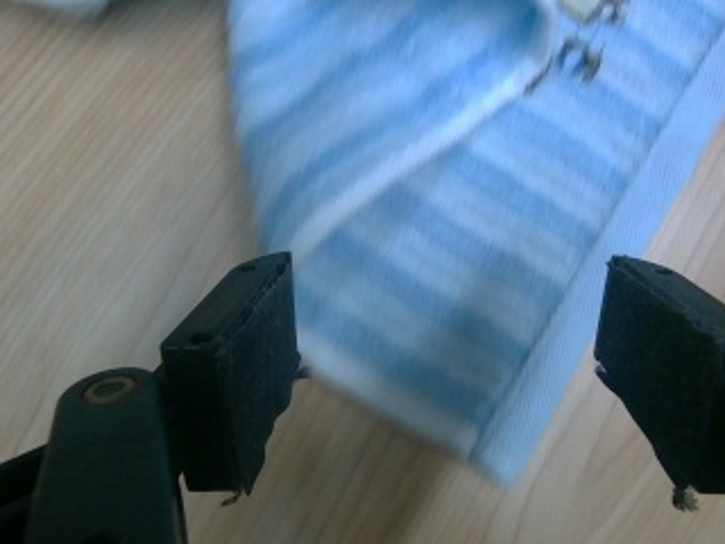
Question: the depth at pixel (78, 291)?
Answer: 0.140 m.

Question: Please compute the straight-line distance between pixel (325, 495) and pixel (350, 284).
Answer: 0.057 m.

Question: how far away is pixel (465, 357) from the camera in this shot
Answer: 0.134 m.

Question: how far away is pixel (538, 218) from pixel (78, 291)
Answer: 0.128 m.

